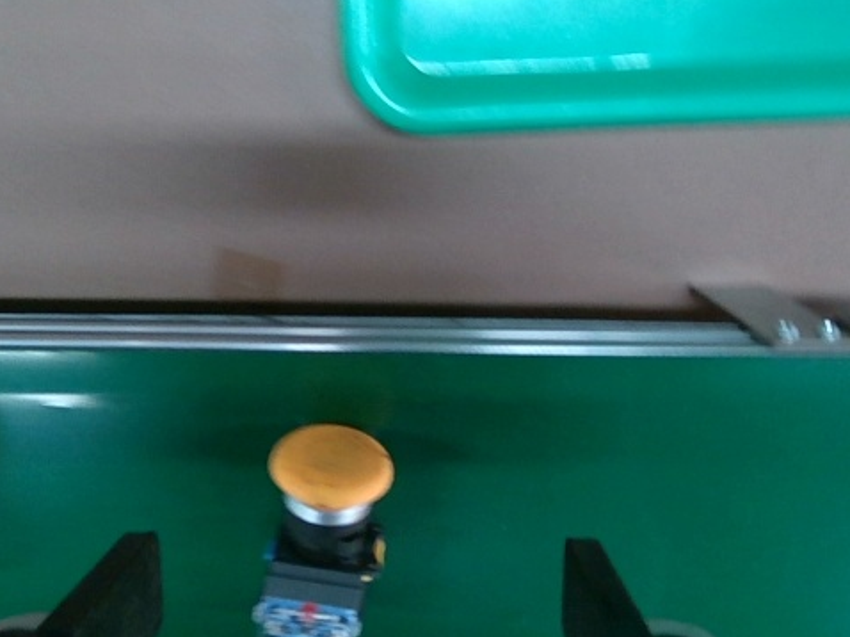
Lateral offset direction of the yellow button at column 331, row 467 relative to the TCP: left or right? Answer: left
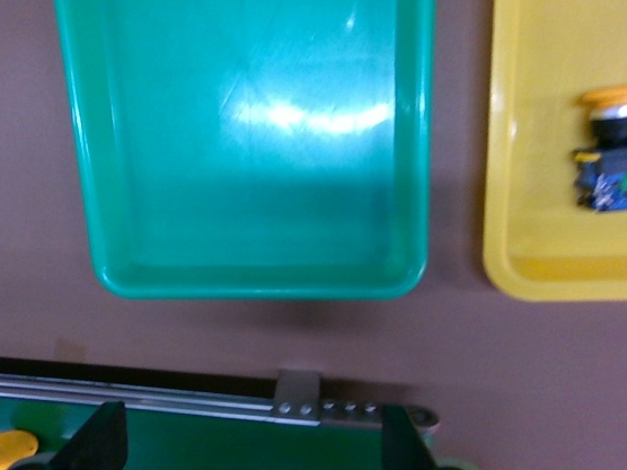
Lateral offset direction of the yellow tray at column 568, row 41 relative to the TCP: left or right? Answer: right
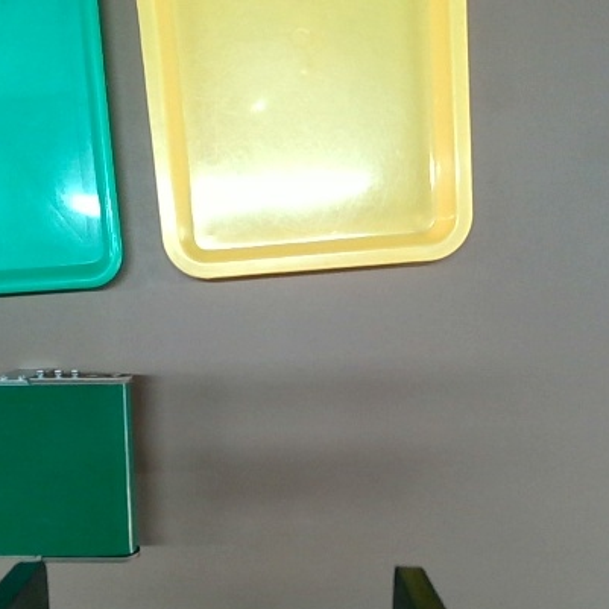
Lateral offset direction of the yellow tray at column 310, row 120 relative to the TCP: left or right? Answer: right
